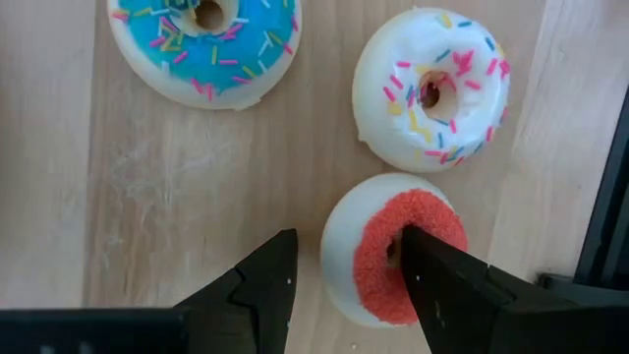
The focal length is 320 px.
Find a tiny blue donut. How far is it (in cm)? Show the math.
Position in the image: (204, 39)
Endpoints: (123, 55), (294, 55)
Size in pixels = 294 - 123 = 171 px
True size: about 4.8 cm
Distance = focal length * true size / size in pixels = 320 * 4.8 / 171 = 9.0 cm
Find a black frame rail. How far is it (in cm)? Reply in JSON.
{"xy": [604, 197], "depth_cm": 13.5}
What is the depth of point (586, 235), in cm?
13.8
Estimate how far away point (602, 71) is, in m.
0.126
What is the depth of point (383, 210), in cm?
9.7
